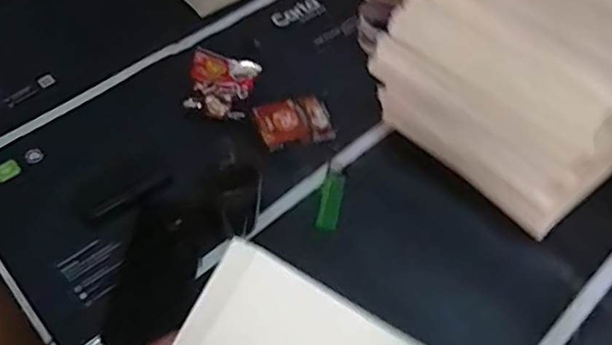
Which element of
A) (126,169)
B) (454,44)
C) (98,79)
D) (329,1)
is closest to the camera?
(454,44)

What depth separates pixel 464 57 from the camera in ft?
1.828

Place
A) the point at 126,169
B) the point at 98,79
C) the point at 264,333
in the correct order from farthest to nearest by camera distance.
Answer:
1. the point at 98,79
2. the point at 126,169
3. the point at 264,333

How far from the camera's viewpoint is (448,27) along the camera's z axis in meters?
0.561

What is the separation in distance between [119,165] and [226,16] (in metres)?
0.300

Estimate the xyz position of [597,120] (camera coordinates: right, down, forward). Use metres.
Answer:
(0.242, -0.044, 0.489)

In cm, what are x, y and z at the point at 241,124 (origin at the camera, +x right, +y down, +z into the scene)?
(-8.1, -6.1, 72.4)

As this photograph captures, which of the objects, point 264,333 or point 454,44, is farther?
point 454,44

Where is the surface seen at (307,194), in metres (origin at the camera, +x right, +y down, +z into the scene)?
(0.002, 0.024, 0.660)

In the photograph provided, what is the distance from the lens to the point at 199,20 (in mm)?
833

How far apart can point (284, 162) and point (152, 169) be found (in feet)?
0.491

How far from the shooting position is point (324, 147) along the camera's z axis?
693 mm

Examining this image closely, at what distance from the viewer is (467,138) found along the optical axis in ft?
1.896

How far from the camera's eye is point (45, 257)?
24.00 inches

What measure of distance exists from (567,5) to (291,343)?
362mm

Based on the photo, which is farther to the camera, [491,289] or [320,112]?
[320,112]

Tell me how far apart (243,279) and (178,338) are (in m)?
0.058

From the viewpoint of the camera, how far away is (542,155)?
1.718 ft

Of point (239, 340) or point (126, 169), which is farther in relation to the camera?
point (126, 169)

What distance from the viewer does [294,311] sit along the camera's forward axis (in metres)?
0.385

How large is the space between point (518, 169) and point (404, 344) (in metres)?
0.244

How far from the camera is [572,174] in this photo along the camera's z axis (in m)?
0.510

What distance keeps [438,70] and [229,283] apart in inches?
12.19
